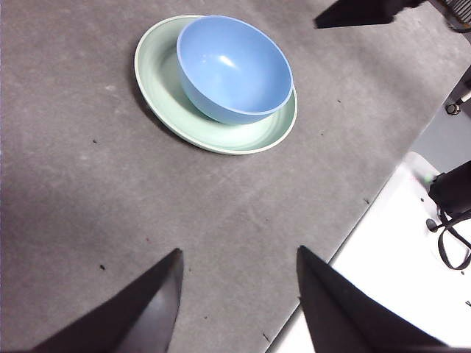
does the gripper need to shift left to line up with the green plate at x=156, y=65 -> Yep
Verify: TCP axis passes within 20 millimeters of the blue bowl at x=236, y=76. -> Nope
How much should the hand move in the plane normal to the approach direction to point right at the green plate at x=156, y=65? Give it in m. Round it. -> Left by 0.10 meters, up by 0.06 meters
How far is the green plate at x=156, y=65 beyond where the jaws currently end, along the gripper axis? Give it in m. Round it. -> 0.30 meters
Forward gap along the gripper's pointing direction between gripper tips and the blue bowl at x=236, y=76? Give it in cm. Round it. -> 35 centimeters
